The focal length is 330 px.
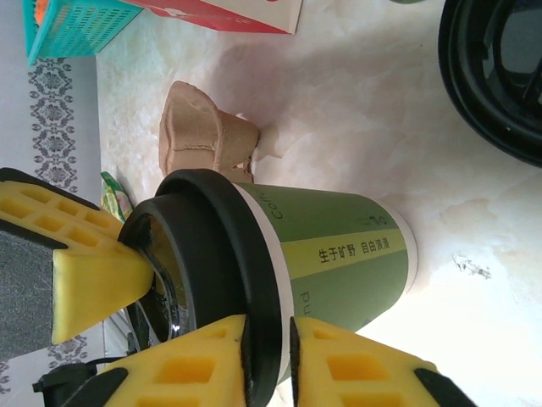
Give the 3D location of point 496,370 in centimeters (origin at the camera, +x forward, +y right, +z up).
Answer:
(14.3, 9.8, -7.1)

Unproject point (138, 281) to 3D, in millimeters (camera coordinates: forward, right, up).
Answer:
(127, -51, -28)

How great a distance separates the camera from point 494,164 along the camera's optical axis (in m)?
0.14

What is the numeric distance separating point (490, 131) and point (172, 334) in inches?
4.84

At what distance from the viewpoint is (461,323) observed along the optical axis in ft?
0.50

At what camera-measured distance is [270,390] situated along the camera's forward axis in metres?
0.10

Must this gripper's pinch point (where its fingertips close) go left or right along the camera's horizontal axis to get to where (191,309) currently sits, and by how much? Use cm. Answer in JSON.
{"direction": "left", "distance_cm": 2.2}

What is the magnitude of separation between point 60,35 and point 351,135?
46.9 cm

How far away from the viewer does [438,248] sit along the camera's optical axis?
159 millimetres

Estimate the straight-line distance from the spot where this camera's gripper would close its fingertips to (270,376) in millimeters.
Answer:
12

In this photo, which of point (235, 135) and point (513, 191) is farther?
point (235, 135)

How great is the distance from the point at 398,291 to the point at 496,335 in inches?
1.70

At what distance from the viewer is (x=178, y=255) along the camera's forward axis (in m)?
0.10

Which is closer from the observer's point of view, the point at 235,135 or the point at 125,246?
the point at 125,246

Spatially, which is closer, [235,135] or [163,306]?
[163,306]

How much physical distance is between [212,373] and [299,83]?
7.82 inches

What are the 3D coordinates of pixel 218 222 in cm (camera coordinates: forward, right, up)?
(10.5, -1.6, -0.5)

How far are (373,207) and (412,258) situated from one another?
0.105 ft

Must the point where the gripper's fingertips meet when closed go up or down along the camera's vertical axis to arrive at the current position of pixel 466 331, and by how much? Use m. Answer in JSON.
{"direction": "down", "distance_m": 0.022}

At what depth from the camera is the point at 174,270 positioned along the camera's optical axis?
118 millimetres

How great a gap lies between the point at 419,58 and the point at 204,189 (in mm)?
126

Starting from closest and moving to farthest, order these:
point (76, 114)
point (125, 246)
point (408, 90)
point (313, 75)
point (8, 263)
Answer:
point (8, 263) < point (125, 246) < point (408, 90) < point (313, 75) < point (76, 114)

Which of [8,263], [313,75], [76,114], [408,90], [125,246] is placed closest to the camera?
[8,263]

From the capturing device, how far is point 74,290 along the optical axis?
0.11 m

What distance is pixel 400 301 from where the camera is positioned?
6.93 inches

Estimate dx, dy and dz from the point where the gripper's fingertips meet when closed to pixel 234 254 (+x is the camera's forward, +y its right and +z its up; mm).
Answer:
(6, -12, 21)

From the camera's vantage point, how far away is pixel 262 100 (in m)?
0.25
